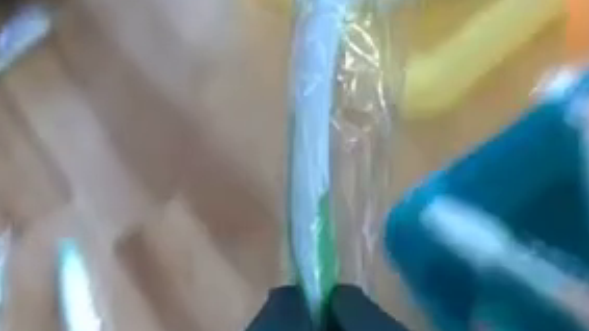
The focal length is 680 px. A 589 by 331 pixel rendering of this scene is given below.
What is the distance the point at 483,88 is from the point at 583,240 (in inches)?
4.18

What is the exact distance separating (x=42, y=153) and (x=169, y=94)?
8.0 cm

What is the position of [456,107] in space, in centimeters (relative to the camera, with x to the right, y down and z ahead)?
(8.0, -2.8, 34.1)

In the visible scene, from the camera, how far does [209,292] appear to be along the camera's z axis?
324mm

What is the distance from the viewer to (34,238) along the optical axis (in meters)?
0.35

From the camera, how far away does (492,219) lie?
26.4 cm

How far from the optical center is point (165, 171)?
14.06 inches

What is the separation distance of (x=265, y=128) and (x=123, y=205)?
0.280ft

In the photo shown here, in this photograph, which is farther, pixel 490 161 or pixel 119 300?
pixel 119 300

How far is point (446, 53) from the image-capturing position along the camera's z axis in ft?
0.93

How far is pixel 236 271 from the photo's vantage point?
326 millimetres

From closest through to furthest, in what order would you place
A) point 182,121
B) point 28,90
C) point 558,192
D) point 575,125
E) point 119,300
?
1. point 575,125
2. point 558,192
3. point 119,300
4. point 182,121
5. point 28,90

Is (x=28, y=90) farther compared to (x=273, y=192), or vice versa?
(x=28, y=90)

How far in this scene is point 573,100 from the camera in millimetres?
247

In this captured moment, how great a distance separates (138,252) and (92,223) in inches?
1.30

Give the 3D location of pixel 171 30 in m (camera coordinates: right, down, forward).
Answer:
(-0.073, -0.079, 0.397)

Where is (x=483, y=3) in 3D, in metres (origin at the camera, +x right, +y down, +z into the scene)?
(0.098, -0.084, 0.361)

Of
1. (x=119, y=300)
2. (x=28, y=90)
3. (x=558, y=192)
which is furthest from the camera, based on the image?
(x=28, y=90)

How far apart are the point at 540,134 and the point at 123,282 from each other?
0.676 ft

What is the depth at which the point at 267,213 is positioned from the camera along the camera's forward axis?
33.6 centimetres

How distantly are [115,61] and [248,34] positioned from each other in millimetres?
81

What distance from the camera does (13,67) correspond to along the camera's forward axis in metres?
0.41

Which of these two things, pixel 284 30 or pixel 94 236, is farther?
pixel 284 30
